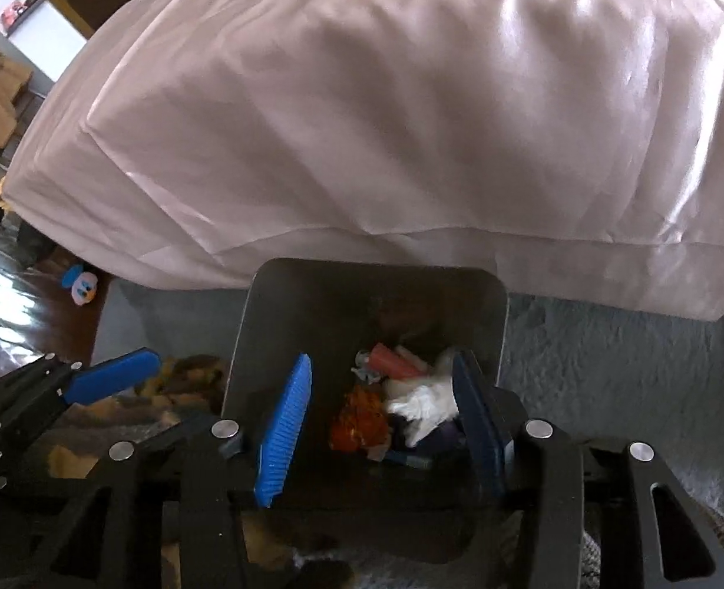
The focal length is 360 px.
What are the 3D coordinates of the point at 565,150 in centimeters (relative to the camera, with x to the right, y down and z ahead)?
(10.4, -7.3, 15.5)

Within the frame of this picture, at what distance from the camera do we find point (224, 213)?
0.298 meters

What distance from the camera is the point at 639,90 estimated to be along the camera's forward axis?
0.107 m

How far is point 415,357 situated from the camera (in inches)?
16.96

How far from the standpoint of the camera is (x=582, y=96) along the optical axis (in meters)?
0.123

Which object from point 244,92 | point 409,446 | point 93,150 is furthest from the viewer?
point 409,446

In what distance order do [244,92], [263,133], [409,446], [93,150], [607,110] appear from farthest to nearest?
[409,446]
[93,150]
[263,133]
[244,92]
[607,110]

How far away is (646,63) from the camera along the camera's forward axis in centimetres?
9.4

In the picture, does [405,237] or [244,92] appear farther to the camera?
[405,237]

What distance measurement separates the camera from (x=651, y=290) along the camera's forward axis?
0.779 feet

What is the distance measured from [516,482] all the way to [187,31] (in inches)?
11.36

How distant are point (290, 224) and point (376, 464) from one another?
0.293m

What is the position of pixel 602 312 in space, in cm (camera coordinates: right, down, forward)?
(30.2, 2.7, 38.5)

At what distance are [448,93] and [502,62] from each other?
0.031 m

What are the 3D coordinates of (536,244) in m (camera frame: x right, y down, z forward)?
(0.129, -0.035, 0.244)

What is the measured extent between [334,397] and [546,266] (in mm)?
300

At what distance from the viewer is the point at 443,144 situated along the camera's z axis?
0.591ft

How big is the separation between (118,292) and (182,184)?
603mm

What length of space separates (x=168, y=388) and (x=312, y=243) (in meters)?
0.362

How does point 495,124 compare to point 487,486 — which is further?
point 495,124

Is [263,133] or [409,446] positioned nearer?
[263,133]

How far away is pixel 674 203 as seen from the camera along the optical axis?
0.156 m

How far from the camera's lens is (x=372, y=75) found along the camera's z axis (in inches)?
5.70
